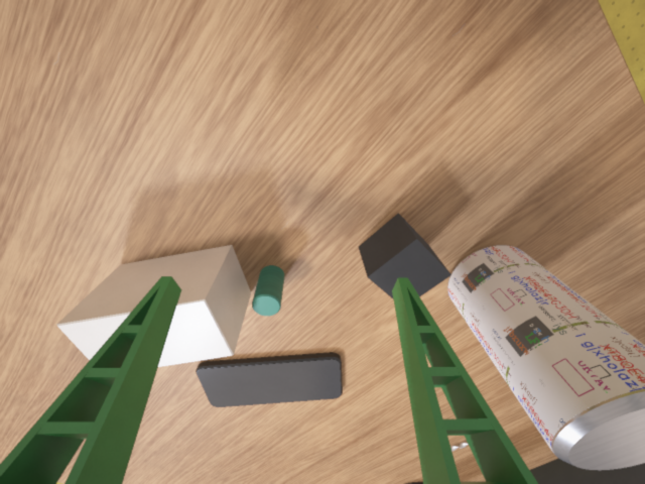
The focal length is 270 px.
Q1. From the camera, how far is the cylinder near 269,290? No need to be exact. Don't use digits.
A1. Seven inches

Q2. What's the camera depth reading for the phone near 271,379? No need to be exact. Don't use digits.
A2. Eleven inches

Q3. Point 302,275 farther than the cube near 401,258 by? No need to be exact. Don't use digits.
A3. Two inches

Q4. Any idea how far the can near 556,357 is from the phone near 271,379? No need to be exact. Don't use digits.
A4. Nine inches

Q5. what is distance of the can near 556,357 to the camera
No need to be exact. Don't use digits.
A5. Five inches

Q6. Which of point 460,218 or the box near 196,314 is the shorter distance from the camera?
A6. The box near 196,314

